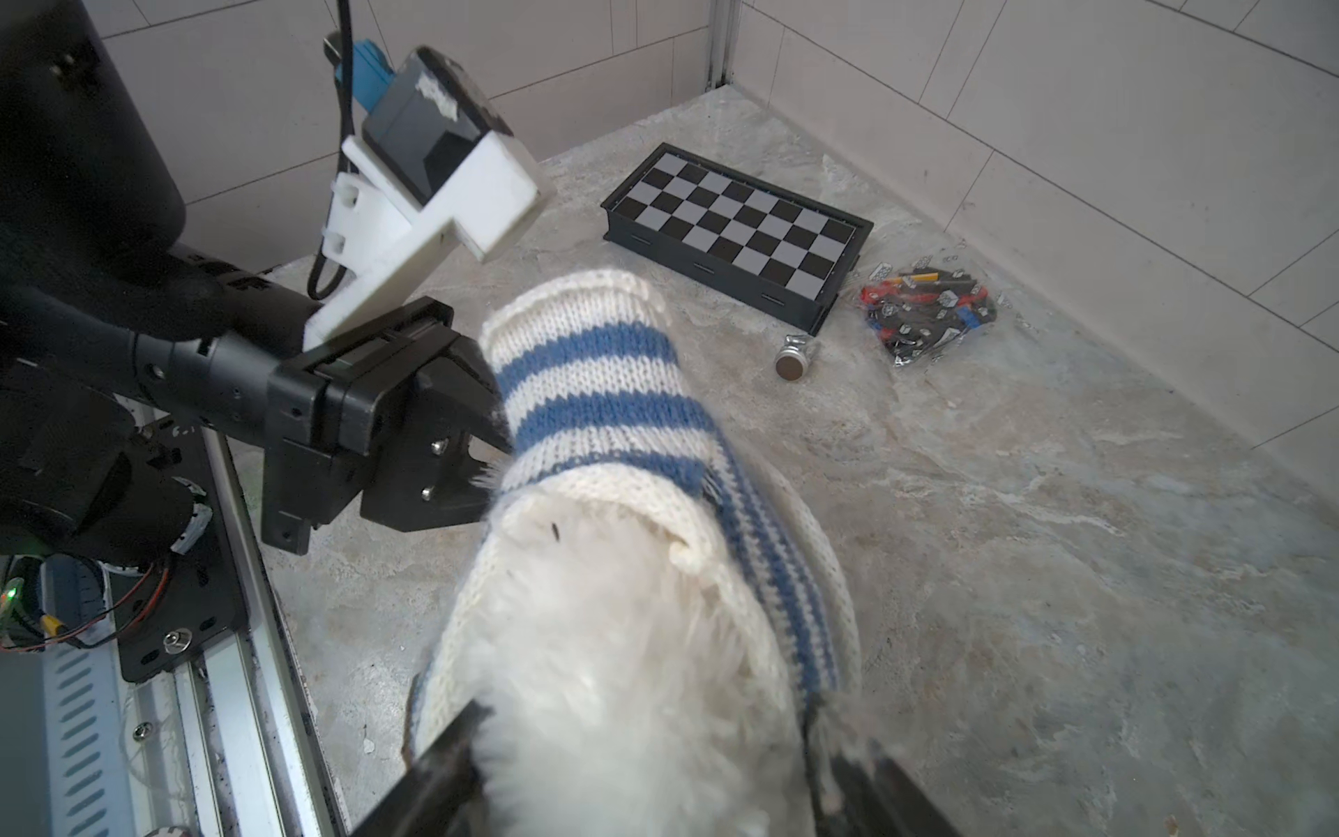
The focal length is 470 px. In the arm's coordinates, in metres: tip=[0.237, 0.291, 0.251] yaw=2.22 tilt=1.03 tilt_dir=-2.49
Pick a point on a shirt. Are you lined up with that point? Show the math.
Shirt: pixel (593, 377)
Going straight down, the gripper lands at: (641, 753)
Gap right in the image ≈ -0.010 m
Gap up in the image ≈ 0.059 m
Image right, in the arm's axes = (cos(yaw), sin(yaw)) = (cos(2.22), sin(2.22)) = (-0.605, 0.797)
Image up, in the arm's axes = (-sin(yaw), cos(yaw)) = (-0.797, -0.605)
Move = gap right × image right + gap up × image up = -0.010 × (-0.605, 0.797) + 0.059 × (-0.797, -0.605) = (-0.041, -0.044) m
New position = tip + move = (0.237, 0.291) + (-0.041, -0.044) = (0.196, 0.247) m
Distance to move = √((-0.041)² + (-0.044)²) = 0.060 m
Lined up (within 0.02 m)? 0.060 ≥ 0.02, so no
